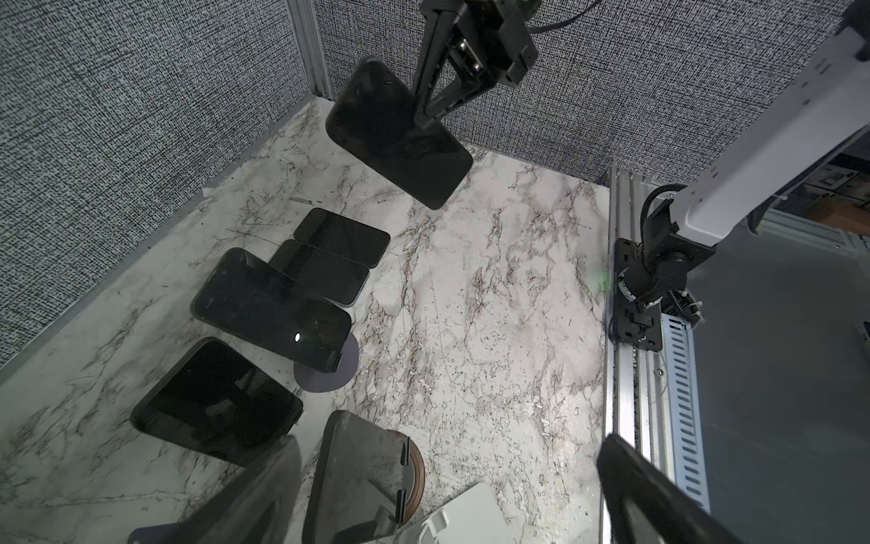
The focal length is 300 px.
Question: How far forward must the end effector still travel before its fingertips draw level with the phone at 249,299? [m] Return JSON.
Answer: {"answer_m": 0.195}

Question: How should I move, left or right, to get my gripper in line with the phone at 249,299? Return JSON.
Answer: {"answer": "left"}

